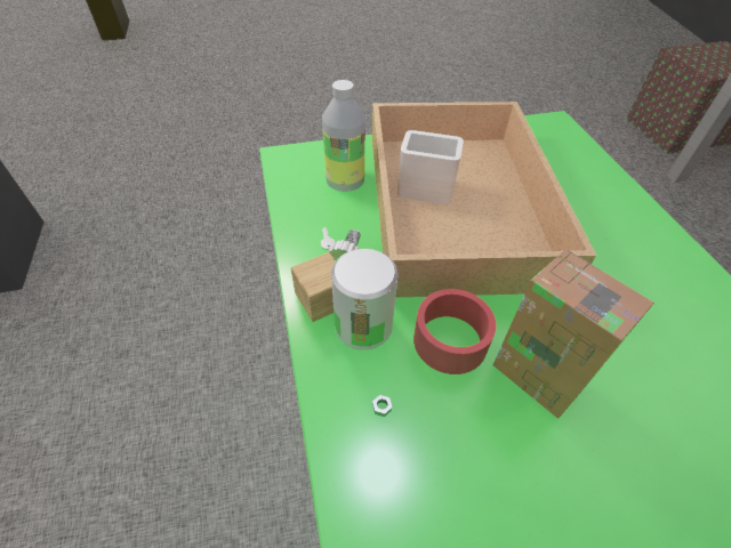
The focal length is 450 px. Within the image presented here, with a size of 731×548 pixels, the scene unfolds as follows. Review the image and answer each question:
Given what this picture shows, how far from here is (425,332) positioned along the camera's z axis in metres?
0.520

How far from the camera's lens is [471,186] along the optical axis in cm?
76.9

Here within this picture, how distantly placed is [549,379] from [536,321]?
76 millimetres

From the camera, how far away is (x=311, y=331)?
22.69 inches

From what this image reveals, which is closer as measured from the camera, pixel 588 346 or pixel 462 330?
pixel 588 346

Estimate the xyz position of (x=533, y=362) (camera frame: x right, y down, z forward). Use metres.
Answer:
(0.181, 0.095, 0.485)

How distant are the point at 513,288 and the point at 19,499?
4.301 feet

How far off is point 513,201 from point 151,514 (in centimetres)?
111.7

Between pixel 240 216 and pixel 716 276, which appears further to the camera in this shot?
pixel 240 216

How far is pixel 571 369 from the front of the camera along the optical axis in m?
0.447

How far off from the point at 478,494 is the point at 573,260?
25.1 centimetres

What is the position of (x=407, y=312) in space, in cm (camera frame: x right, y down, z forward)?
(5.5, 5.1, 59.8)

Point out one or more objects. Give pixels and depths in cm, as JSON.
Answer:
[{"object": "bottle", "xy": [344, 139], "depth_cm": 68.5}, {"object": "bin", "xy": [428, 169], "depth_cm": 69.4}, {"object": "can", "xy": [363, 298], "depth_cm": 47.8}, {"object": "box", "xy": [567, 330], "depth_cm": 42.4}]

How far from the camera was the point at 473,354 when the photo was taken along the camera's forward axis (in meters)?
0.509

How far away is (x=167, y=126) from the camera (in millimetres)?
2266

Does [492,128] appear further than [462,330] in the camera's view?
Yes

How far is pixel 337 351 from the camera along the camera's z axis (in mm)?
558

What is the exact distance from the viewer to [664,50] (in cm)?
208.4
